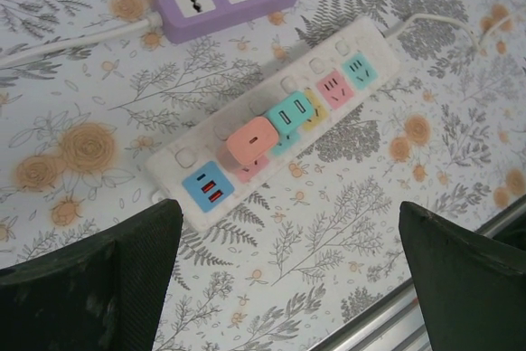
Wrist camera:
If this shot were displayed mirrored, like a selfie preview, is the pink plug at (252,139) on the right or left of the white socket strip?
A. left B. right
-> B
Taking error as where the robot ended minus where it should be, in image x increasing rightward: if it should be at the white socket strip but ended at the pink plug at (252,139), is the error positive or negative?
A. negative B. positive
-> A
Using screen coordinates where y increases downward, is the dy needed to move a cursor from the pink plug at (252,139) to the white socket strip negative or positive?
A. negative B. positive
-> A
